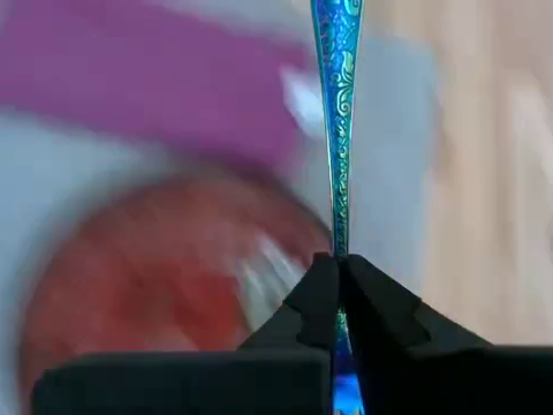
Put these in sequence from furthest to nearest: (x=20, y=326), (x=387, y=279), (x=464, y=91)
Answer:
(x=464, y=91) > (x=20, y=326) > (x=387, y=279)

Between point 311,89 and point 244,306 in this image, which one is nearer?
point 244,306

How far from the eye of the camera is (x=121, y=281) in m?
0.250

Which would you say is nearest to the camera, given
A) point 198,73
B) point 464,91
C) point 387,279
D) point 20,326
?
point 387,279

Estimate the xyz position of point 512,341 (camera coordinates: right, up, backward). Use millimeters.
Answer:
(197, -112, -294)

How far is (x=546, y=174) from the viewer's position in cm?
33.3

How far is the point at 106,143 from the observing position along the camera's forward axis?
27.7 centimetres

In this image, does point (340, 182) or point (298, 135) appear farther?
point (298, 135)

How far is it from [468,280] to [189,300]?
222 mm

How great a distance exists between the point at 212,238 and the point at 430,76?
9.55 inches

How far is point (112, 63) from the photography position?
28.6 centimetres

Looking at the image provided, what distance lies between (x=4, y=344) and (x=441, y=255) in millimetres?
314

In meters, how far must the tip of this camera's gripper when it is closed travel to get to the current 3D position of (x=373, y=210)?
0.200

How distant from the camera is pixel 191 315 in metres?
0.253

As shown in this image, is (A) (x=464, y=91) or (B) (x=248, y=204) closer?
(B) (x=248, y=204)

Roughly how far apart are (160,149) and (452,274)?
25.0 cm

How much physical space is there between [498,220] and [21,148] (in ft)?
1.234

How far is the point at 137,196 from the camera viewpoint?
0.260m

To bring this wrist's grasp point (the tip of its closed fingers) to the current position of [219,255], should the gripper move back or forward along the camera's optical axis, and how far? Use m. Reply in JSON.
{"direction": "forward", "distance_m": 0.154}

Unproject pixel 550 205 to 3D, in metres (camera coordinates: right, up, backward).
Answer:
(0.255, 0.002, -0.326)

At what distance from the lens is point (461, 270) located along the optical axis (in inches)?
11.80

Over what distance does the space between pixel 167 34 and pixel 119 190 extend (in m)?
0.128

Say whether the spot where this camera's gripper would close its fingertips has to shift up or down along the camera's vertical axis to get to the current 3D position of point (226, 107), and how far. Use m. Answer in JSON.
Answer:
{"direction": "up", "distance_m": 0.095}

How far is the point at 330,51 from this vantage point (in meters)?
0.086

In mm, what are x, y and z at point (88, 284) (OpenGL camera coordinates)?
(-118, -48, -245)

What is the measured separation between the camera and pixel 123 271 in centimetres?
25.1

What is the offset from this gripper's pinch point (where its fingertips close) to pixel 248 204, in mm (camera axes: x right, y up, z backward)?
(-39, 21, -159)
